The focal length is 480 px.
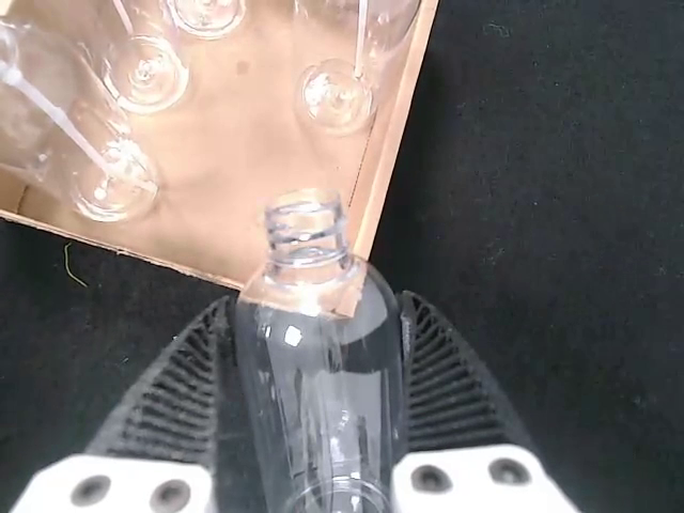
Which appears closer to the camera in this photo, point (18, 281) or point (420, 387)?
point (420, 387)

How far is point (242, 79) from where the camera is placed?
23.5 cm

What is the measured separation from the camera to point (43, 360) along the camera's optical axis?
20.8 centimetres

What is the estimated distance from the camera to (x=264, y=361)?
12.6 centimetres

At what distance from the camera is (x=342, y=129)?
0.775 ft

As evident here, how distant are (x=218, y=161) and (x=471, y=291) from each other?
13.5 cm

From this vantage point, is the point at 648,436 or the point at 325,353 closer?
the point at 325,353

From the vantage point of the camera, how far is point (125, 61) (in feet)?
0.75

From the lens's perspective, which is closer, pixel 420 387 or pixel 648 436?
pixel 420 387

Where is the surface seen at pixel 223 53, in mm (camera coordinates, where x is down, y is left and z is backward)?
(-96, 54, -236)

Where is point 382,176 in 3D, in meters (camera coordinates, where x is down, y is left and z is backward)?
(-0.028, -0.017, -0.181)

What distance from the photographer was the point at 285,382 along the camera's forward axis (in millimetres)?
125

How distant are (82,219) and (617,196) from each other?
258mm

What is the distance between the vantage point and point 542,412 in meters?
0.23

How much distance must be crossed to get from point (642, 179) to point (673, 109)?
0.147 feet

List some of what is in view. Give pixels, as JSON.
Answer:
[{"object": "uncapped bottle", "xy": [307, 241]}]

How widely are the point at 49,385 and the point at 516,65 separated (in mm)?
268

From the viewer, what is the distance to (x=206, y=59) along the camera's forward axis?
0.771ft
